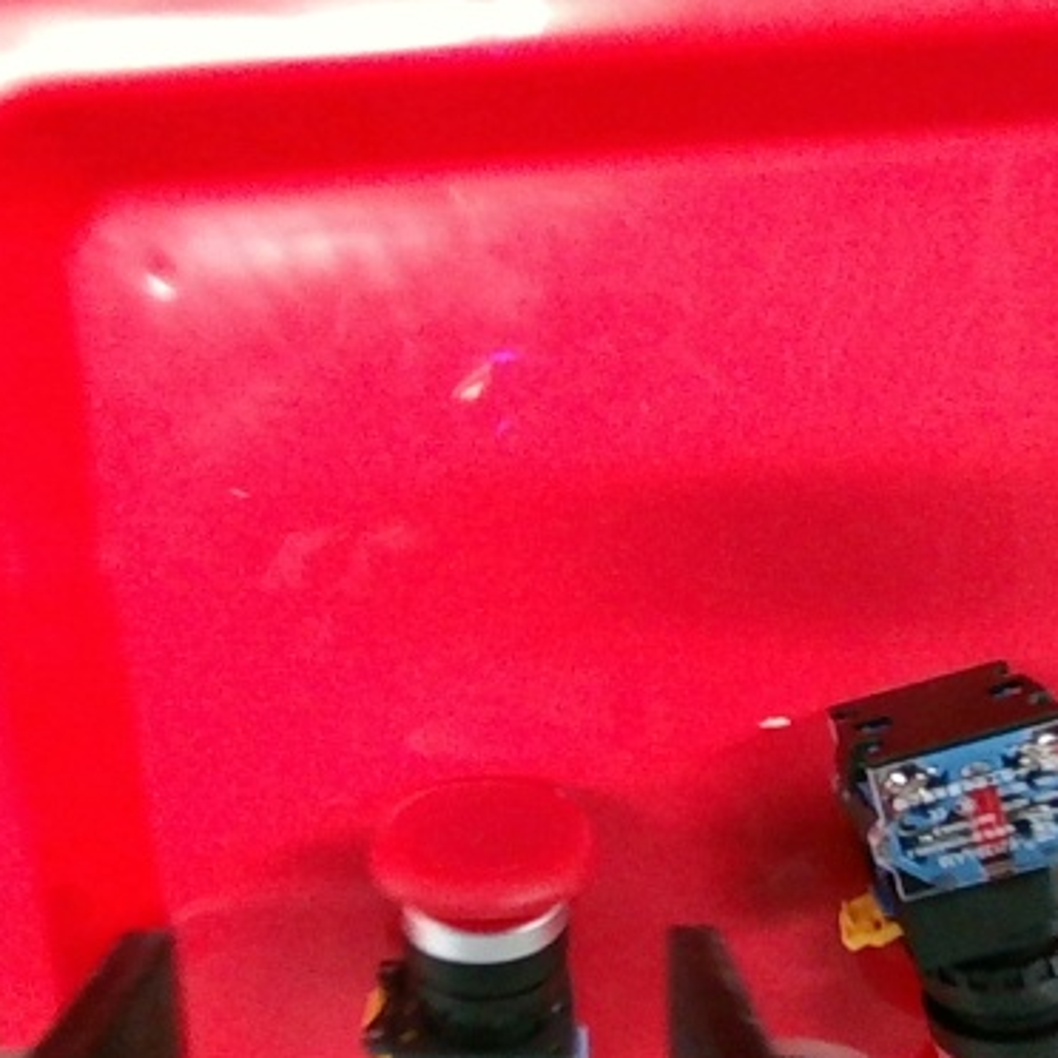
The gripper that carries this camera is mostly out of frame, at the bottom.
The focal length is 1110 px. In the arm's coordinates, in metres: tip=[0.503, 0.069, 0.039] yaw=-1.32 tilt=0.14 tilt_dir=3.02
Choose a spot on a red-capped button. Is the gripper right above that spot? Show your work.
Red-capped button: at (479, 854)
Spot straight below the gripper: (435, 955)
Offset right in the picture ≈ 0.007 m
Offset up in the picture ≈ 0.013 m
Picture right, in the arm's axes = (cos(yaw), sin(yaw)) = (cos(-1.32), sin(-1.32)) = (0.248, -0.969)
Picture up, in the arm's axes = (-sin(yaw), cos(yaw)) = (0.969, 0.248)
Move = offset right × picture right + offset up × picture up = 0.007 × (0.248, -0.969) + 0.013 × (0.969, 0.248) = (0.014, -0.004) m
New position = tip + move = (0.503, 0.069) + (0.014, -0.004) = (0.517, 0.065) m
Distance to move = √(0.014² + (-0.004)²) = 0.015 m
Lined up (within 0.02 m)? 0.015 < 0.02, so yes
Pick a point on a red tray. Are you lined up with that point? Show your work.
Red tray: at (575, 362)
Spot straight below the gripper: (435, 955)
Offset right in the picture ≈ 0.025 m
Offset up in the picture ≈ 0.096 m
Picture right, in the arm's axes = (cos(yaw), sin(yaw)) = (cos(-1.32), sin(-1.32)) = (0.248, -0.969)
Picture up, in the arm's axes = (-sin(yaw), cos(yaw)) = (0.969, 0.248)
Move = offset right × picture right + offset up × picture up = 0.025 × (0.248, -0.969) + 0.096 × (0.969, 0.248) = (0.099, 0.000) m
New position = tip + move = (0.503, 0.069) + (0.099, 0.000) = (0.602, 0.069) m
Distance to move = √(0.099² + 0.000²) = 0.099 m
Lined up (within 0.02 m)? 0.099 ≥ 0.02, so no
